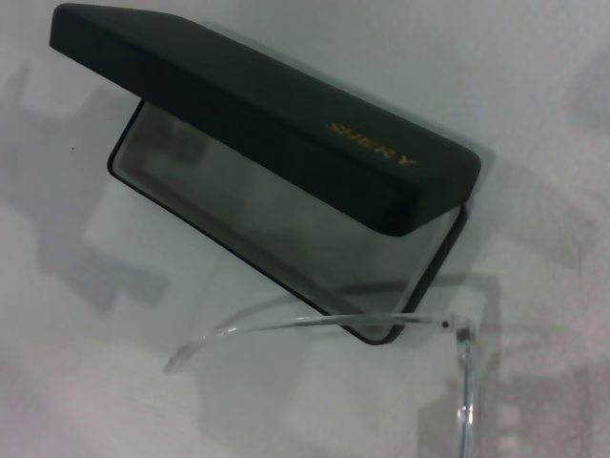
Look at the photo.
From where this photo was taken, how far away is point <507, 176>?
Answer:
221 millimeters.
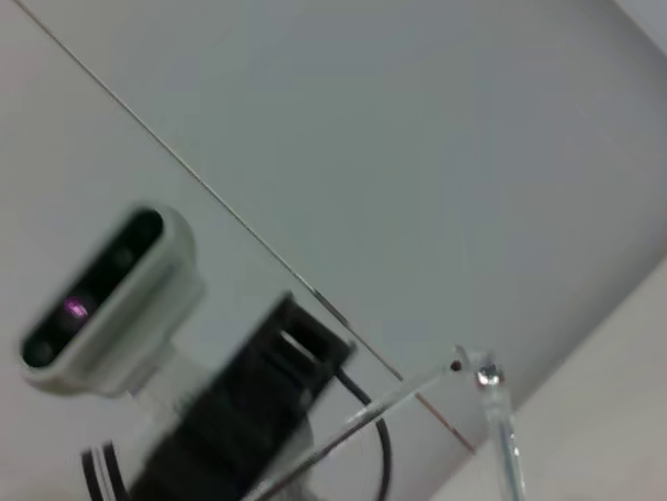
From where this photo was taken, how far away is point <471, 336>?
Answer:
798 millimeters.
